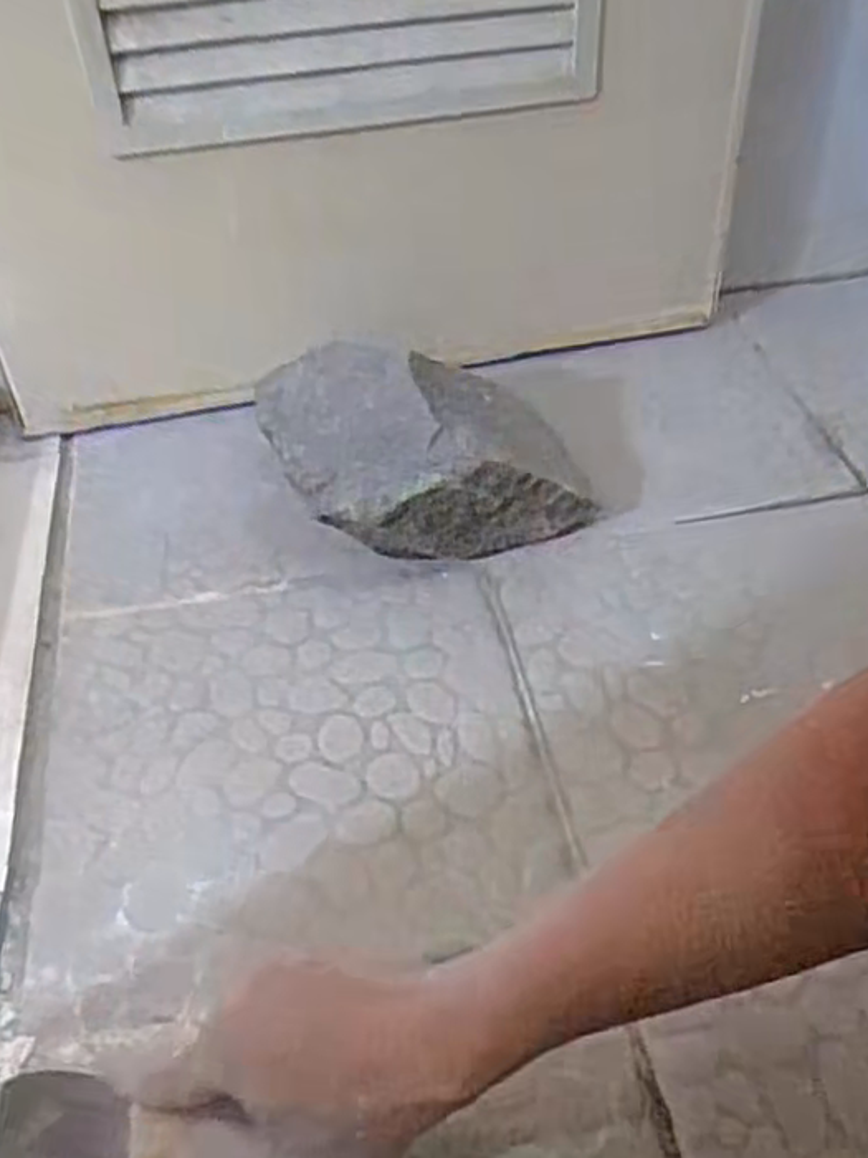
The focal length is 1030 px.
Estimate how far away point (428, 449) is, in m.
0.659
